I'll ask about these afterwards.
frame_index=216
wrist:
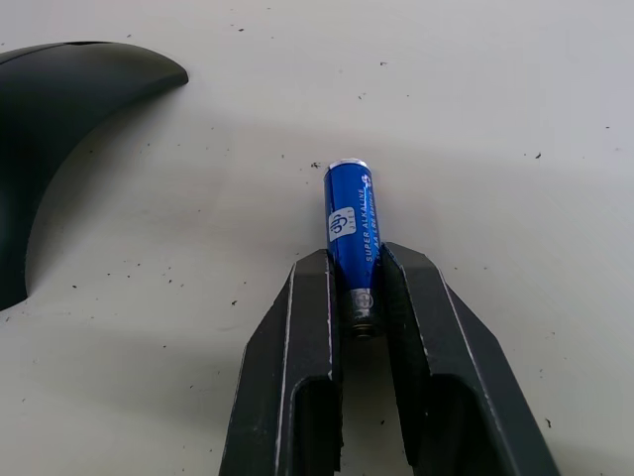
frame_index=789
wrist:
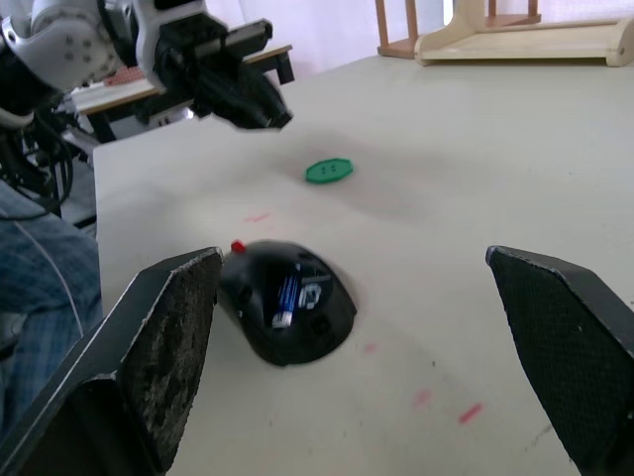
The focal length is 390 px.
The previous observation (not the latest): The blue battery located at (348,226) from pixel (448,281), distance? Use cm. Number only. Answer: 2.9
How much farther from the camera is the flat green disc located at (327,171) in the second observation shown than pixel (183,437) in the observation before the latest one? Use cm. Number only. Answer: 29.0
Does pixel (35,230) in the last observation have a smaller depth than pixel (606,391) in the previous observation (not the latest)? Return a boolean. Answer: False
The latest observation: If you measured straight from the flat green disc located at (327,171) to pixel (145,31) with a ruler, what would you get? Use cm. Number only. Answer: 18.5
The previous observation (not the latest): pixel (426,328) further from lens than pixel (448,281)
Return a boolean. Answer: False
